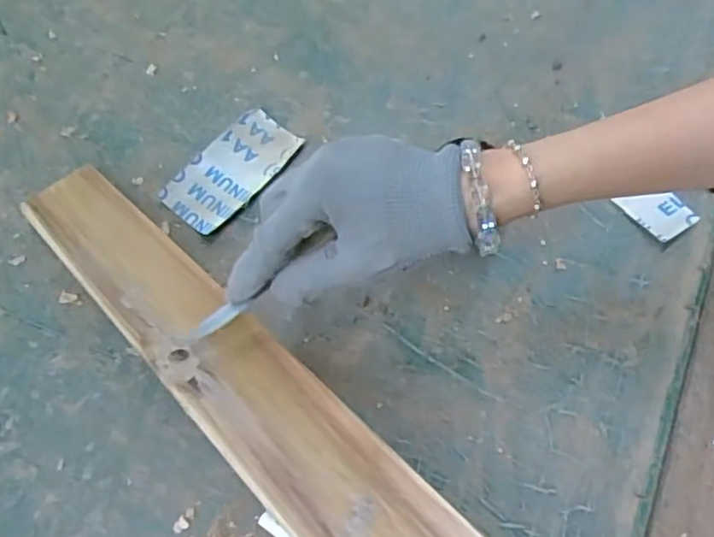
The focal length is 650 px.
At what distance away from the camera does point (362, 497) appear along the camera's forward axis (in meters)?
0.283

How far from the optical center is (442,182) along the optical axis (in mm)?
313

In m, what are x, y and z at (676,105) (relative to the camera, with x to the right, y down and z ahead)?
(0.148, -0.075, 0.299)

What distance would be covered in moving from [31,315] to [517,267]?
336 mm

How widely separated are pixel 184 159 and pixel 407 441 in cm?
26.1

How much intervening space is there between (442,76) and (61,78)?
300 mm

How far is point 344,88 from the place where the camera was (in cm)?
50.2

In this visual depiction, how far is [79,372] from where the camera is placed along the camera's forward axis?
1.415ft

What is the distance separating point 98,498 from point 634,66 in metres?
0.484

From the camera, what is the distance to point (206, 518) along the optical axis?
39.7 cm

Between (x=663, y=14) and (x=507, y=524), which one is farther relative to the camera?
(x=663, y=14)

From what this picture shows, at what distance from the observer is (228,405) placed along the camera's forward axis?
320 millimetres

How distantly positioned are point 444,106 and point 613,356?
0.220 m

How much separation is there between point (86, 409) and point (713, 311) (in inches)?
16.40

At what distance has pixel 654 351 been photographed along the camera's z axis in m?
0.405

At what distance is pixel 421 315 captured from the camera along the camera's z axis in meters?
0.438

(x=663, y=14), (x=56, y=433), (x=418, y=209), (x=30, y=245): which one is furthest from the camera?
(x=663, y=14)

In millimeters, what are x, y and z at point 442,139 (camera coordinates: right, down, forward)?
(65, -97, 487)

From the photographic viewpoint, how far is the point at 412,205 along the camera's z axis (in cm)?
30.7

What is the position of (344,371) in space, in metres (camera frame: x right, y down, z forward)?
(-0.008, 0.067, 0.424)

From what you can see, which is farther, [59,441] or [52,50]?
[52,50]

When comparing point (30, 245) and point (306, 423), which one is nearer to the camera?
point (306, 423)

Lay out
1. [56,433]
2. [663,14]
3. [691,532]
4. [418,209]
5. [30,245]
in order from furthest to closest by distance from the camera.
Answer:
[663,14]
[30,245]
[56,433]
[691,532]
[418,209]
